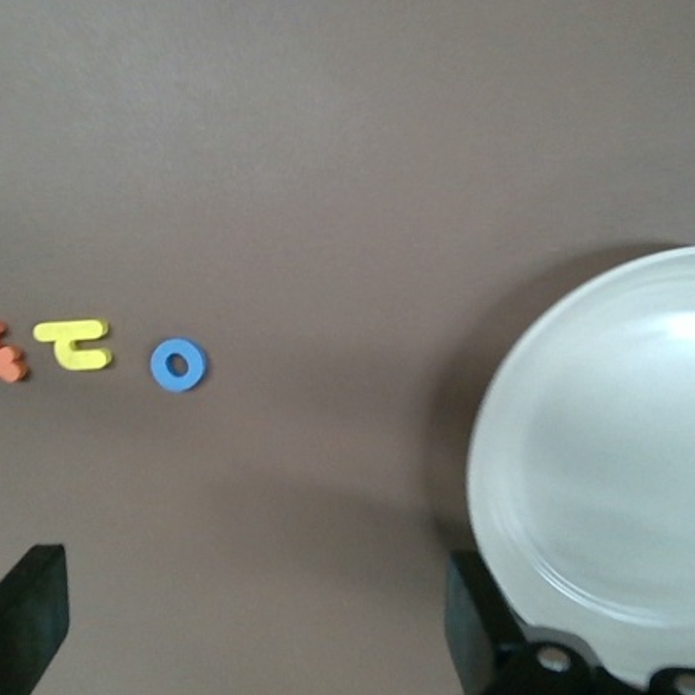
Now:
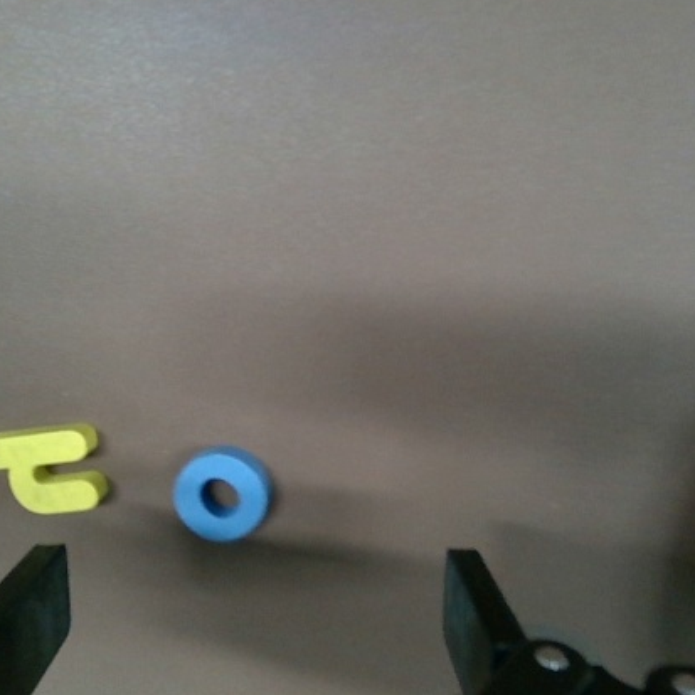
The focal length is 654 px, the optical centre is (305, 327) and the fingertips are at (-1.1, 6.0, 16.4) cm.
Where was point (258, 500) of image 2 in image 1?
[199, 368]
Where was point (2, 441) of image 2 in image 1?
[52, 324]
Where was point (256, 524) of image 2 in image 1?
[196, 382]
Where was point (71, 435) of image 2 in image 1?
[94, 323]
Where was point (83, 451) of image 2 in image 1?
[100, 333]
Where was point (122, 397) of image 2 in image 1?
[125, 304]
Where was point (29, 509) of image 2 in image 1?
[64, 366]
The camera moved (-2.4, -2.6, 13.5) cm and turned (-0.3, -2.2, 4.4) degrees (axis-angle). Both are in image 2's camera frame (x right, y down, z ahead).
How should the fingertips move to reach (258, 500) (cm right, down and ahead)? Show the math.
Same point in image 1: (199, 368)
Lens distortion: small
Without the rotation = (199, 368) rotated by (0.3, 2.2, -4.4) degrees = (228, 371)
Disparity in y = 371 - 500 = -129 px
Pixels from centre = 371 - 327 = 44 px
Depth = (focal length × move down - pixels from centre × move ahead) / disparity = (654 × (-2.6) - 44 × 13.5) / (-129) = (-1700.4 - 594) / (-129) = -2294.4 / (-129) = 17.8 cm
Right of the camera = (x - centre x) × depth / focal length = (258 - 305) × 17.8 / 654 = -1.3 cm
Down from the camera = (y - centre y) × depth / focal length = (500 - 327) × 17.8 / 654 = 4.7 cm
From the fingertips = (right, down, depth) - fingertips = (-1.3, 4.7, 17.8) - (-1.1, 6.0, 16.4) = (-0.2, -1.3, 1.4) cm
Would closing now pinch that exact spot? no
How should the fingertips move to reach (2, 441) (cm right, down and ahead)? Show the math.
Same point in image 1: (52, 324)
Lens distortion: small
Without the rotation = (52, 324) rotated by (0.3, 2.2, -4.4) degrees = (81, 339)
Disparity in y = 339 - 441 = -102 px
Pixels from centre = 339 - 327 = 12 px
Depth = (focal length × move down - pixels from centre × move ahead) / disparity = (654 × (-2.6) - 12 × 13.5) / (-102) = (-1700.4 - 162) / (-102) = -1862.4 / (-102) = 18.3 cm
Right of the camera = (x - centre x) × depth / focal length = (2 - 305) × 18.3 / 654 = -8.5 cm
Down from the camera = (y - centre y) × depth / focal length = (441 - 327) × 18.3 / 654 = 3.2 cm
From the fingertips = (right, down, depth) - fingertips = (-8.5, 3.2, 18.3) - (-1.1, 6.0, 16.4) = (-7.4, -2.8, 1.9) cm
Would closing now pinch that exact spot? no
